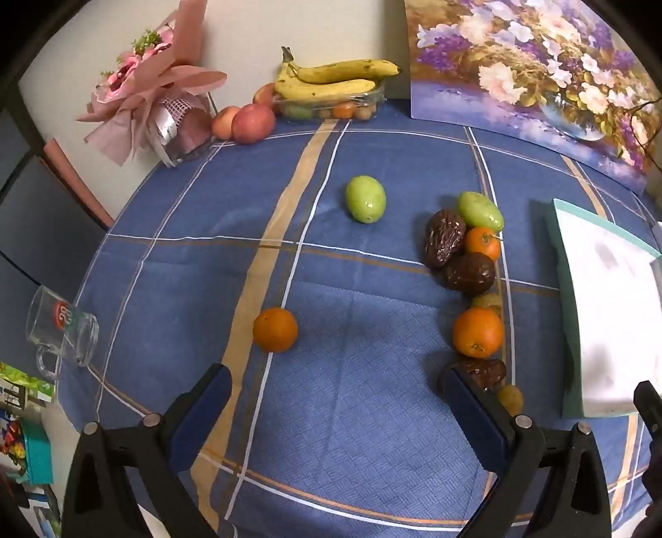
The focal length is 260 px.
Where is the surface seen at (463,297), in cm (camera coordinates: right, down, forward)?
(10.9, 0.5, 19.5)

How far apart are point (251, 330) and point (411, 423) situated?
0.493 feet

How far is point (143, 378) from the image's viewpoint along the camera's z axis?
0.670 ft

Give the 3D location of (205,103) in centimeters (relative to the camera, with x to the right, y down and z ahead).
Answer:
(-24.6, -35.7, 33.8)

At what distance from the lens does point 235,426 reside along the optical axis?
175 millimetres

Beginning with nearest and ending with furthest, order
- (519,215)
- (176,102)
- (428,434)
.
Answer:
(428,434) < (519,215) < (176,102)

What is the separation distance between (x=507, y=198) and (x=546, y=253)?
0.263 ft

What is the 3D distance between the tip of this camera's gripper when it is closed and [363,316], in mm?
77

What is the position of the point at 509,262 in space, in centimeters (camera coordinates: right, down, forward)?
(16.9, -2.8, 20.2)

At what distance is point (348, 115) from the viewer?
34.5cm

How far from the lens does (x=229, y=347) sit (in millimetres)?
207

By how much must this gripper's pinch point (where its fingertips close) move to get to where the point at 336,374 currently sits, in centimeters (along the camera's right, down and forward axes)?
(0.2, 2.8, 5.4)

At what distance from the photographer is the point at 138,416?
0.185 meters

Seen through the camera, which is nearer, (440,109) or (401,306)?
(401,306)

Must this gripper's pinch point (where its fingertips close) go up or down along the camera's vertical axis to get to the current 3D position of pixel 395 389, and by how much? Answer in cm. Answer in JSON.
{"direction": "down", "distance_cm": 3.7}

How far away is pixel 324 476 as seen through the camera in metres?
0.150

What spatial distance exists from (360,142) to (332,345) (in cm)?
27.8

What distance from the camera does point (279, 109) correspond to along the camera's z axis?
1.175ft

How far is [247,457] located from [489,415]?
0.588 feet

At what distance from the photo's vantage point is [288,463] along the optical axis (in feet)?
0.518

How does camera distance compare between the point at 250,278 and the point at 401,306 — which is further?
the point at 250,278

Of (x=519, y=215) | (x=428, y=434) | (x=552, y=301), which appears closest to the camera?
(x=428, y=434)

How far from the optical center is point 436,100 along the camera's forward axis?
296 millimetres

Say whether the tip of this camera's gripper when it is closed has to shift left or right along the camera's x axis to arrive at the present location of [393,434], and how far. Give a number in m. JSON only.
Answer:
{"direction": "right", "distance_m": 0.043}

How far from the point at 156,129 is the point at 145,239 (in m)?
0.183

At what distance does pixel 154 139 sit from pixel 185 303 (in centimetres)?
31.1

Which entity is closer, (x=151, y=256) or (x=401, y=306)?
(x=401, y=306)
